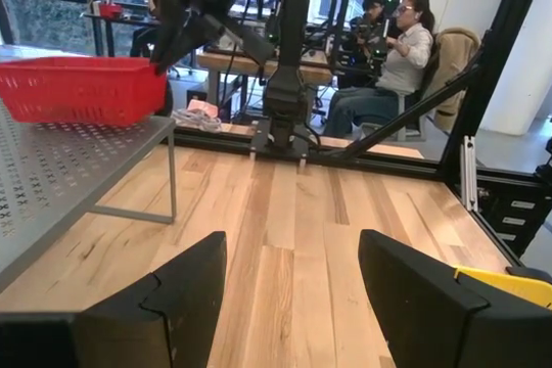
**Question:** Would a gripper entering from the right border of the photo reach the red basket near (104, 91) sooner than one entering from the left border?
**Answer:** no

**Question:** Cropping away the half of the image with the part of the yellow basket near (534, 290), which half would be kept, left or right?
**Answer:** left

